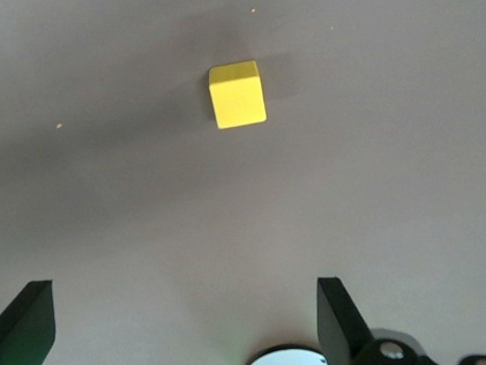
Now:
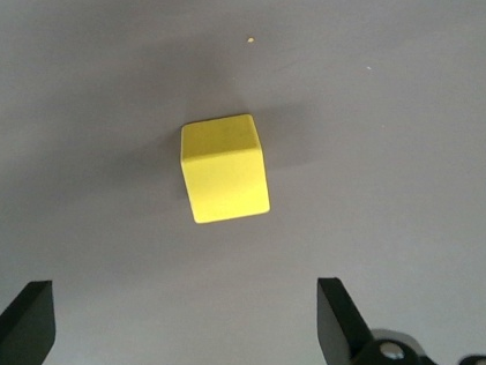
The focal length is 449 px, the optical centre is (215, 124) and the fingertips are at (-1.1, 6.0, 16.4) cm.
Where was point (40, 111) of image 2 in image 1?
[116, 62]
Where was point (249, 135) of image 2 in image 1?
[253, 71]
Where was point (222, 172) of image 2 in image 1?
[234, 92]
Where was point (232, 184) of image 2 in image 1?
[241, 101]
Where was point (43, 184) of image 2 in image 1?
[117, 110]
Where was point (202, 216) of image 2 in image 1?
[223, 123]
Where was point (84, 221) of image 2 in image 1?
[144, 136]
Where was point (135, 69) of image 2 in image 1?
[179, 31]
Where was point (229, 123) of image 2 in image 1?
[240, 65]
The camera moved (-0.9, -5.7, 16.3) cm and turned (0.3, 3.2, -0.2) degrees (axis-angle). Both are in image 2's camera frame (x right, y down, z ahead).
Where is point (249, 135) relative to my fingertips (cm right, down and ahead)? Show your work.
Same point in image 1: (253, 71)
Lens distortion: small
With the camera's turn undone = (253, 71) rotated by (-0.3, -3.2, 0.2) degrees = (228, 74)
Shift in y = 74 - 135 = -61 px
Pixels from centre = 74 - 124 = -50 px
Depth = (focal length * move down - pixels from centre * move ahead) / shift = (449 * (-5.7) - (-50) * 16.3) / (-61) = (-2559.3 - (-815)) / (-61) = -1744.3 / (-61) = 28.6 cm
Right of the camera = (x - centre x) * depth / focal length = (249 - 215) * 28.6 / 449 = 2.2 cm
Down from the camera = (y - centre y) * depth / focal length = (135 - 124) * 28.6 / 449 = 0.7 cm
Offset = (right, down, depth) - fingertips = (2.2, 0.7, 28.6) - (-1.1, 6.0, 16.4) = (3.3, -5.3, 12.2) cm
Is that point where the fingertips would close? no
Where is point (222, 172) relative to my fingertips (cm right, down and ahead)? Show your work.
Same point in image 1: (234, 92)
Lens distortion: small
With the camera's turn undone = (234, 92) rotated by (-0.3, -3.2, 0.2) degrees = (209, 94)
Shift in y = 94 - 172 = -78 px
Pixels from centre = 94 - 124 = -30 px
Depth = (focal length * move down - pixels from centre * move ahead) / shift = (449 * (-5.7) - (-30) * 16.3) / (-78) = (-2559.3 - (-489)) / (-78) = -2070.3 / (-78) = 26.5 cm
Right of the camera = (x - centre x) * depth / focal length = (222 - 215) * 26.5 / 449 = 0.4 cm
Down from the camera = (y - centre y) * depth / focal length = (172 - 124) * 26.5 / 449 = 2.8 cm
Offset = (right, down, depth) - fingertips = (0.4, 2.8, 26.5) - (-1.1, 6.0, 16.4) = (1.5, -3.2, 10.1) cm
Is that point where the fingertips would close? no
